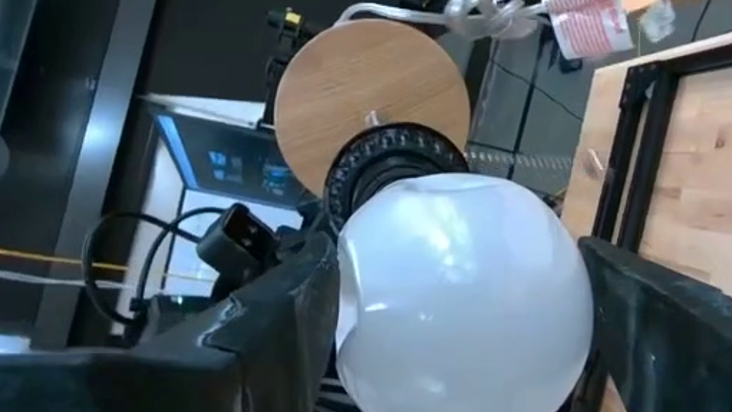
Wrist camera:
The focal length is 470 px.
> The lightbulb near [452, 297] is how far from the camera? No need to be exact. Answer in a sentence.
I'd estimate 0.10 m.
